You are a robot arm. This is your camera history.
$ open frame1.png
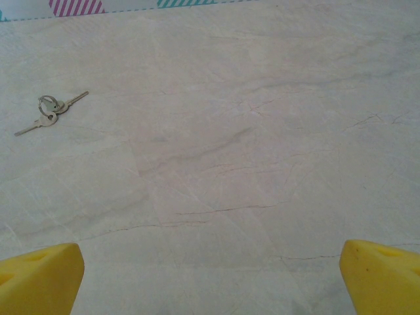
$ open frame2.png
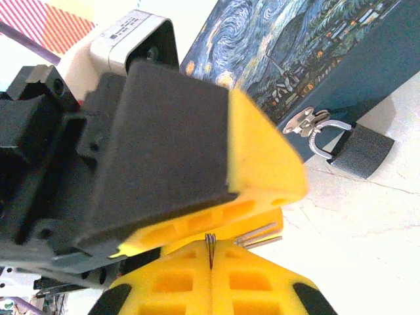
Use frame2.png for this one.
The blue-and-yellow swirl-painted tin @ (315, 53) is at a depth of 13.9 centimeters.
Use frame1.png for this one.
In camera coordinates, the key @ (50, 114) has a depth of 24.6 centimeters.
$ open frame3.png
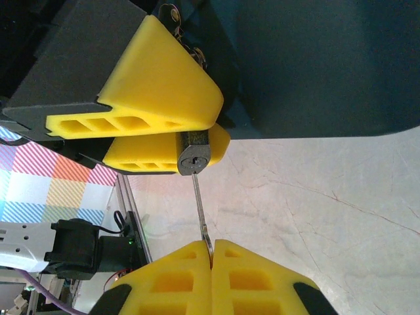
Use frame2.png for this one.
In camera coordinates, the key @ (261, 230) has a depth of 12.0 centimeters.
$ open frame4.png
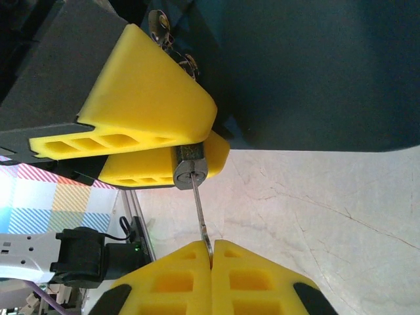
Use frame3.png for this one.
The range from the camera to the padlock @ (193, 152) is 10.3 centimeters.
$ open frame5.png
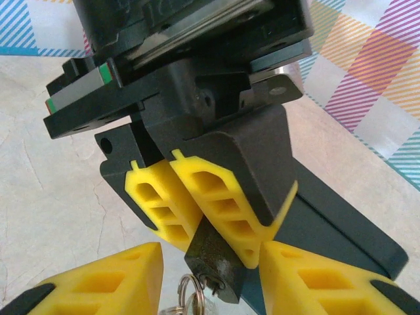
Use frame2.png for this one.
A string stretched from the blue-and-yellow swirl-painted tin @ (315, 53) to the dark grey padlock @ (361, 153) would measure 7.3 centimeters.
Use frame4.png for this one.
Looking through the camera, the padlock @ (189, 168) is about 9.4 centimeters away.
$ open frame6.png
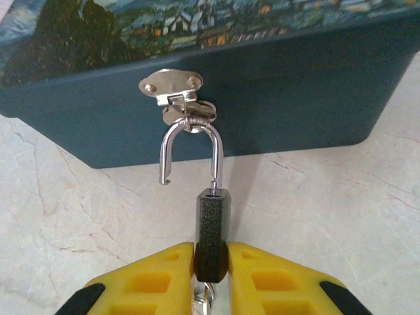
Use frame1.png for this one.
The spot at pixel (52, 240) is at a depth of 16.9 centimeters.
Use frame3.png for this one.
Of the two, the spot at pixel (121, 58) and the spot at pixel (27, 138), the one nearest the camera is the spot at pixel (121, 58).
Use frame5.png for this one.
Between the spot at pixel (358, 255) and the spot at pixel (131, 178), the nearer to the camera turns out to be the spot at pixel (131, 178).
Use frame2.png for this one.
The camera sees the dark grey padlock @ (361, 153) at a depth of 16.5 centimeters.
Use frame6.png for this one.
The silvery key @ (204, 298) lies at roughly 10.5 centimeters from the camera.
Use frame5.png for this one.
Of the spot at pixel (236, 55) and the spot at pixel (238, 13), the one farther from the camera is the spot at pixel (236, 55).
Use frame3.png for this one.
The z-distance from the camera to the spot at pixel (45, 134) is 10.3 centimeters.
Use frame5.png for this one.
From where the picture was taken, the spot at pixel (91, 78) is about 8.1 centimeters away.
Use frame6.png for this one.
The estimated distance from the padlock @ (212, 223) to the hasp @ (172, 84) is 4.9 centimeters.
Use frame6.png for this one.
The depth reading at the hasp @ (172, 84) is 8.5 centimeters.
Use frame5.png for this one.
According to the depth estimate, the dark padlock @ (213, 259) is 9.6 centimeters from the camera.
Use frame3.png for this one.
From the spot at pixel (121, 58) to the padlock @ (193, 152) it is 4.2 centimeters.
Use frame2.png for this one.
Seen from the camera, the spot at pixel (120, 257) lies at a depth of 7.0 centimeters.
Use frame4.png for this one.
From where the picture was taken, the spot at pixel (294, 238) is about 20.4 centimeters away.
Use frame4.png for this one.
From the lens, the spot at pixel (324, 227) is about 18.3 centimeters away.
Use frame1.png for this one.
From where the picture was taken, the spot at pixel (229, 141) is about 20.5 centimeters away.
